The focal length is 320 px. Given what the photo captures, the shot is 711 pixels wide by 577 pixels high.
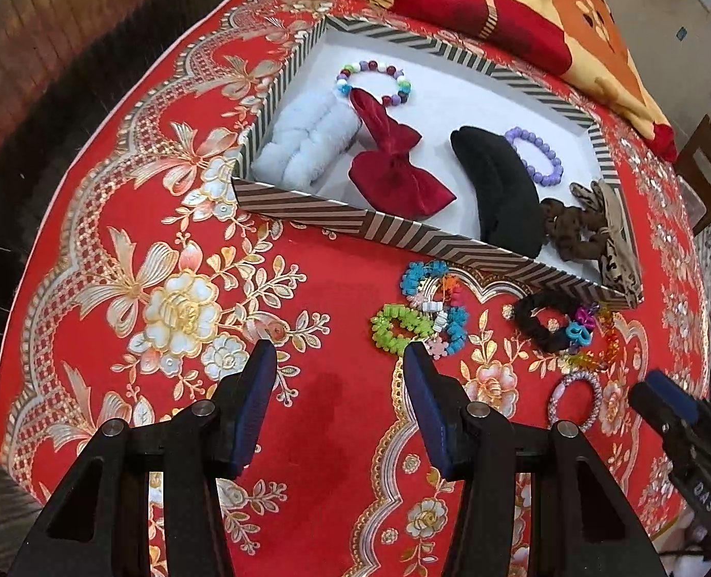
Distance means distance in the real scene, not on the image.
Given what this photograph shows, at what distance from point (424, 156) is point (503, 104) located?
148mm

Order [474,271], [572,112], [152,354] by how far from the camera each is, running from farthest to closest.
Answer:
[572,112] → [474,271] → [152,354]

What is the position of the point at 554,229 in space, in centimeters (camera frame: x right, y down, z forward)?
(15.3, -4.3, 20.5)

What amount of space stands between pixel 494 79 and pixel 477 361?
286 mm

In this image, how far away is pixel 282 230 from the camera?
0.635 ft

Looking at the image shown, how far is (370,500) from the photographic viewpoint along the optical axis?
15.7 cm

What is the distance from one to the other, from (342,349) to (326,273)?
47 millimetres

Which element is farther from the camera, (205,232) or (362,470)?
(205,232)

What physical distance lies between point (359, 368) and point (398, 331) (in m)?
0.03

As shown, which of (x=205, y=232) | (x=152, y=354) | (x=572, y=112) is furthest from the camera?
(x=572, y=112)

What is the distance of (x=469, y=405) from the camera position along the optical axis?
0.265 ft

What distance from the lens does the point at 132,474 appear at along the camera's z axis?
55 mm

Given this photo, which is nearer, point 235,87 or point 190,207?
point 190,207

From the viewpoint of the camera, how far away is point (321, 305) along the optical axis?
0.18 m

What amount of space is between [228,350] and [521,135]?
12.34 inches

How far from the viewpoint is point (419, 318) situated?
0.19 metres

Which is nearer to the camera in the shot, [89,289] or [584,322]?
[89,289]

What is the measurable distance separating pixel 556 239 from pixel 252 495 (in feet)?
0.90

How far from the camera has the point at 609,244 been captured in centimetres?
20.0

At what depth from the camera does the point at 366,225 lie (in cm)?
17.6

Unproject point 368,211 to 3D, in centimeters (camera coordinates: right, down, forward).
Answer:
(0.7, -4.0, 16.1)

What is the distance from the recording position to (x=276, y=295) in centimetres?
18.2

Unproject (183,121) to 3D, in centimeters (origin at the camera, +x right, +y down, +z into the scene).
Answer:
(-14.2, -13.8, 20.8)
